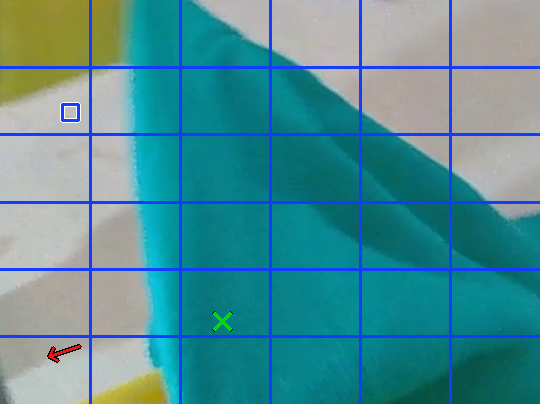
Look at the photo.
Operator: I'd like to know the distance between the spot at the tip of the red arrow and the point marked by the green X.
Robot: The spot at the tip of the red arrow and the point marked by the green X sit about 392 mm from each other.
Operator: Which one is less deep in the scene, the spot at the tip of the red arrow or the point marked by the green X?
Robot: Of the two, the spot at the tip of the red arrow and the point marked by the green X, the one nearest the camera is the point marked by the green X.
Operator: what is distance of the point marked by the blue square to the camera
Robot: The z-distance from the camera to the point marked by the blue square is 565 mm.
